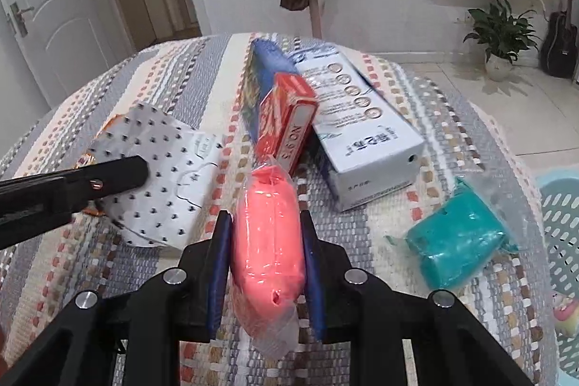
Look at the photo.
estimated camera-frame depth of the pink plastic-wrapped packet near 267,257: 9 cm
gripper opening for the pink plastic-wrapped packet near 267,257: 2 cm
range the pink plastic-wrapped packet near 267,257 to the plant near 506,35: 190 cm
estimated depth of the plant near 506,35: 118 cm
